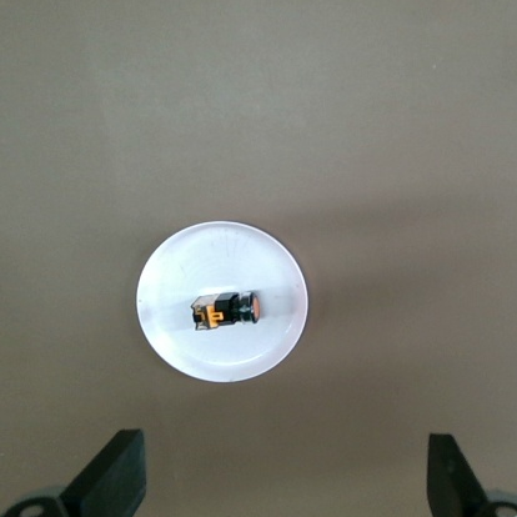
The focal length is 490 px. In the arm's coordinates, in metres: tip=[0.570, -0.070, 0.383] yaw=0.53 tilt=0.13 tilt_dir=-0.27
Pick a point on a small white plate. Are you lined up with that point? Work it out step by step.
Small white plate: at (212, 257)
Spot straight below the gripper: (278, 253)
Error right in the picture ~ -0.072 m
Error up in the picture ~ -0.005 m
Picture right, in the arm's axes = (cos(yaw), sin(yaw)) = (cos(0.53), sin(0.53)) = (0.863, 0.506)
Picture up, in the arm's axes = (-sin(yaw), cos(yaw)) = (-0.506, 0.863)
Move = error right * picture right + error up * picture up = -0.072 * (0.863, 0.506) + (-0.005) * (-0.506, 0.863) = (-0.060, -0.041) m
Goal = tip + move = (0.570, -0.070) + (-0.060, -0.041) = (0.510, -0.111) m
Distance to move = sqrt((-0.060)**2 + (-0.041)**2) = 0.073 m
Lined up (within 0.02 m)? 0.073 >= 0.02, so no
